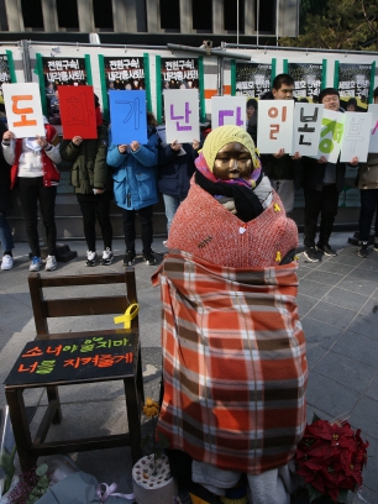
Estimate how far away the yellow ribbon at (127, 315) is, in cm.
242.8
